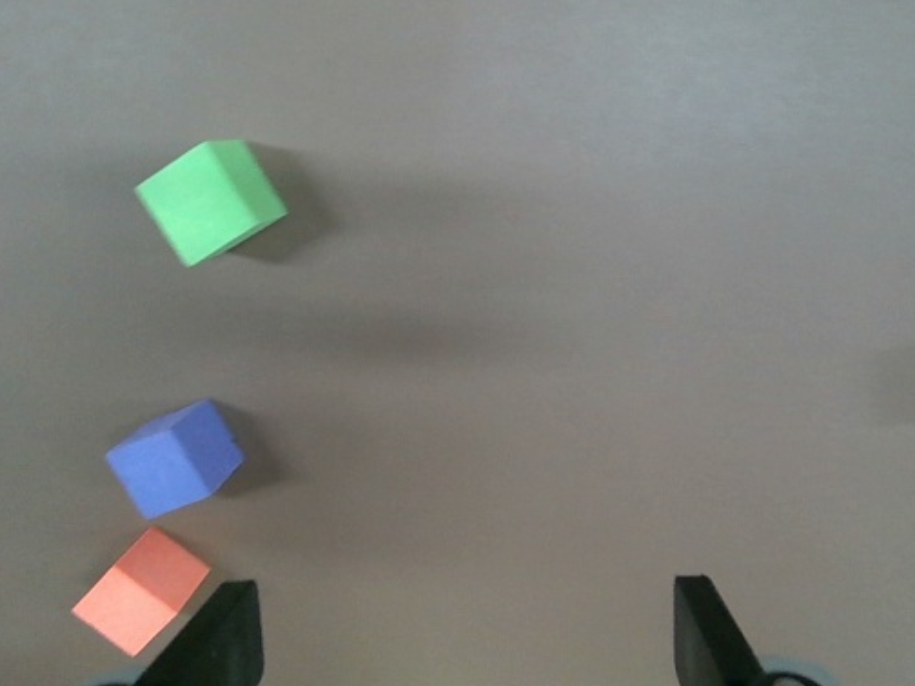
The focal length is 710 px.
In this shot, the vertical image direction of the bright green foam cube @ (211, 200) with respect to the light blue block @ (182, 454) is up.
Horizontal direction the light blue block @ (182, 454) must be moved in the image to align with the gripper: right.
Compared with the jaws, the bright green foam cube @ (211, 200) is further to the left in the image.
